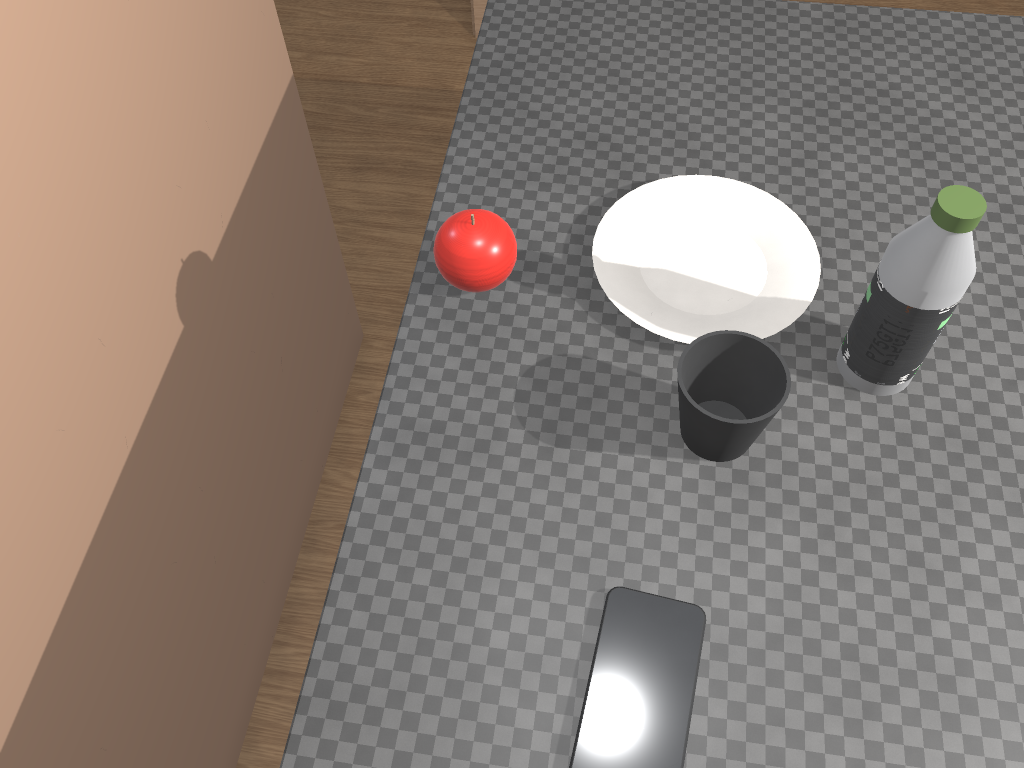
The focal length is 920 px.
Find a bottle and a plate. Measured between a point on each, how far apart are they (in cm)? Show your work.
Bottle: at (912, 295), depth ≈ 62.3 cm
Plate: at (705, 258), depth ≈ 79.7 cm
Difference across the image ≈ 11.5 cm
Depth difference = 79.7 - 62.3 = 17.4 cm
Straight-line distance = √(difference across the image² + depth difference²) = √(11.5² + 17.4²) = 20.9 cm
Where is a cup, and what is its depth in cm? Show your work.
Location: (729, 391)
Opposite edges: (683, 440), (763, 340)
Size in the image = √((763 - 683)² + (440 - 340)²) = 128 px
Physical size ≈ 9.3 cm
Depth = focal length · physical size / size in the image = 920 · 9.3 / 128 = 66.8 cm
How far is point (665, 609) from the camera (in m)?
0.62
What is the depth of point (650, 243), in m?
0.81
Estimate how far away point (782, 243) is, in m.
0.80
